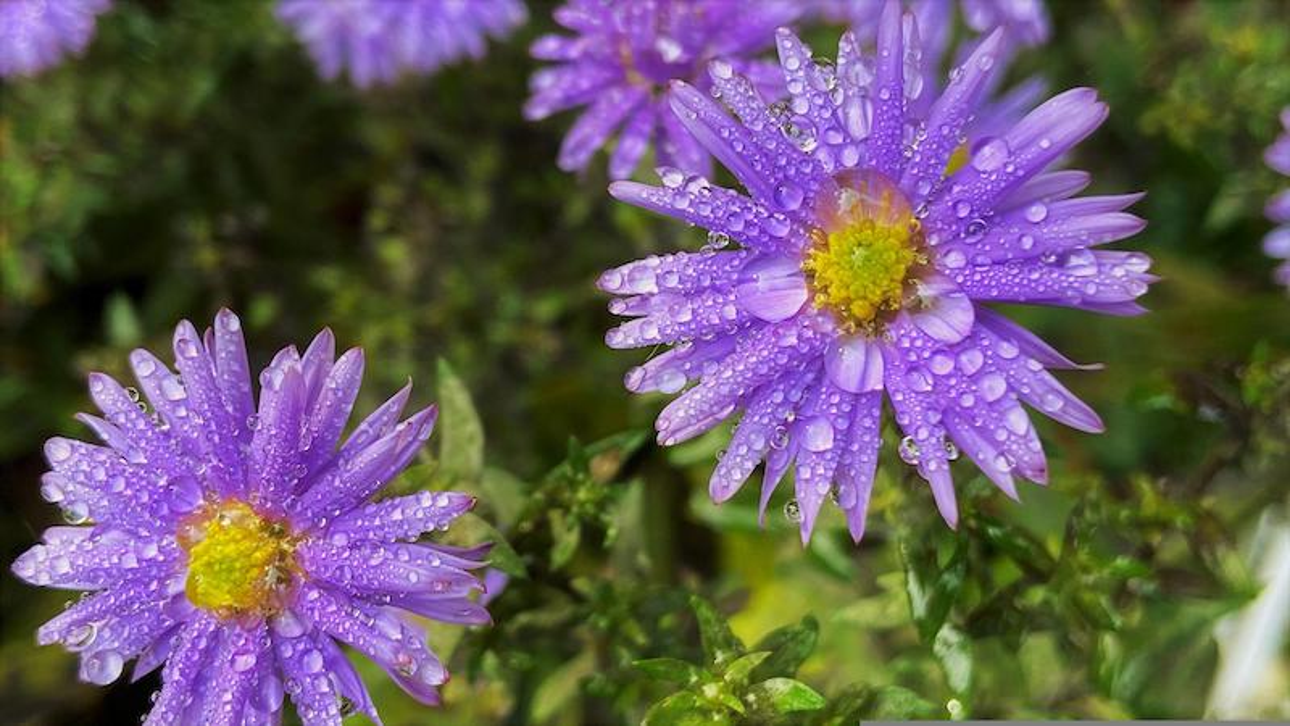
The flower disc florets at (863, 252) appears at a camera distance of 12 cm.
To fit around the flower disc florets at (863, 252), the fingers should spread 1 cm.
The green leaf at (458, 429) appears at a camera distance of 14 cm.
